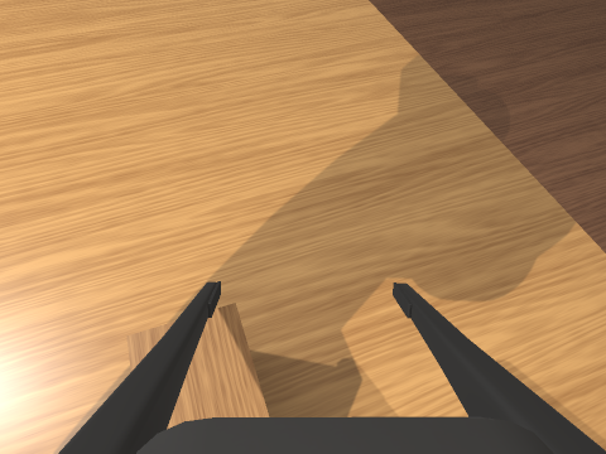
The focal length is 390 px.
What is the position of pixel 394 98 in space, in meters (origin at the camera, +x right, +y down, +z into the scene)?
(0.083, -0.117, 0.363)

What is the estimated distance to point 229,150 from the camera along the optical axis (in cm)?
31.3

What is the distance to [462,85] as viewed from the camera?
1.473 metres

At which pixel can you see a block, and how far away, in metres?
[211,371], 0.154 metres

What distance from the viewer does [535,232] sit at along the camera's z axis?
0.940 feet

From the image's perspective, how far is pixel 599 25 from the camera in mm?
1781

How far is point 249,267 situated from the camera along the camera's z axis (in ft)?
0.837

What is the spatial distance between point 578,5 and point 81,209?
2.393m

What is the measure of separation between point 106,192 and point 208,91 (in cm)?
13.3

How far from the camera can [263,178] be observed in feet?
0.981

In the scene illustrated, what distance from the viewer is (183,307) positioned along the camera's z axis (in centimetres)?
23.7

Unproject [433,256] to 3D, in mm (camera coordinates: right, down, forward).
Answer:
(88, 20, 269)

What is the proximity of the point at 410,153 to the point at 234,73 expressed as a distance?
0.181 metres

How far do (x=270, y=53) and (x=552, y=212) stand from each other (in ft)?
0.943

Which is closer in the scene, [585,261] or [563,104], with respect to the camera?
[585,261]

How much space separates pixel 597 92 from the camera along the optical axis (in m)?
1.497
